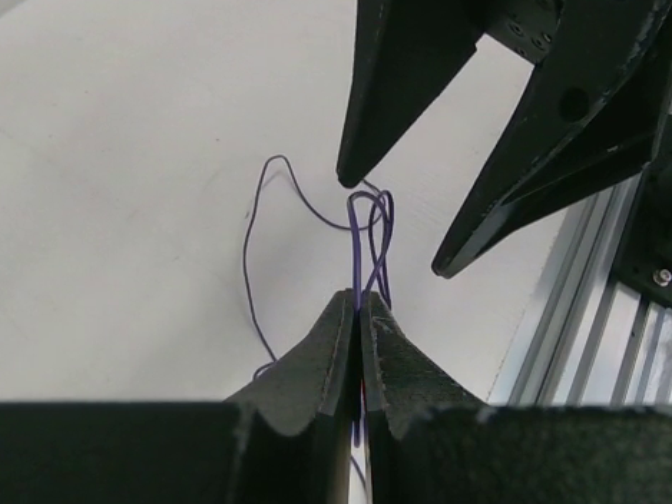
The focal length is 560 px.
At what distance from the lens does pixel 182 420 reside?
0.112 feet

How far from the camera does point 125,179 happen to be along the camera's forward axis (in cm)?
39.7

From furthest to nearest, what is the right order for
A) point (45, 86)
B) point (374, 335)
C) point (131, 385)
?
point (45, 86) > point (131, 385) > point (374, 335)

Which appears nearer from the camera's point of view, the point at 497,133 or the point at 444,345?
the point at 444,345

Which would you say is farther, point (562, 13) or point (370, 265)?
point (370, 265)

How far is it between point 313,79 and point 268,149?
0.083 meters

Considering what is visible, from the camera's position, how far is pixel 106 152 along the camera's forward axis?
404 mm

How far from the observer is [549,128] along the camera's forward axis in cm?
14.6

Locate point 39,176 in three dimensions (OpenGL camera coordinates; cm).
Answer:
(-20.0, 5.1, -38.6)

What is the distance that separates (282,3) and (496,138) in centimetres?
22.4

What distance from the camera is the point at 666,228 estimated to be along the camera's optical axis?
44.5cm

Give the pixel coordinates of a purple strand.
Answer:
(364,231)

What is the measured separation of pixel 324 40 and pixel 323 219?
0.178 m

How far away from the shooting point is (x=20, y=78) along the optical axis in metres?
0.417

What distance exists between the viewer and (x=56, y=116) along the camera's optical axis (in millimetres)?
409

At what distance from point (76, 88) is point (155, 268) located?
160mm

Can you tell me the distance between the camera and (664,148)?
0.487m

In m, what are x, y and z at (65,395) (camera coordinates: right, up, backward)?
(-0.156, -0.083, -0.332)
